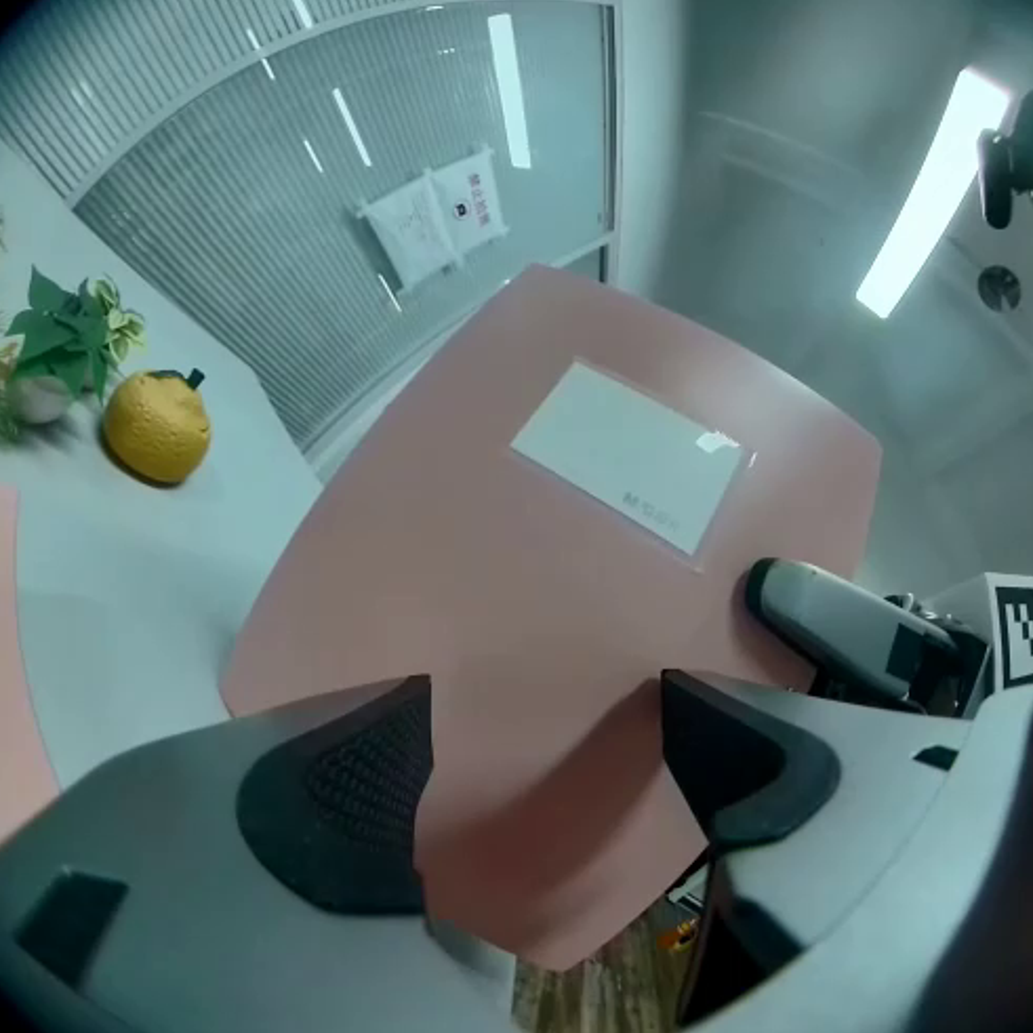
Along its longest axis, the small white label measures 84 millimetres.
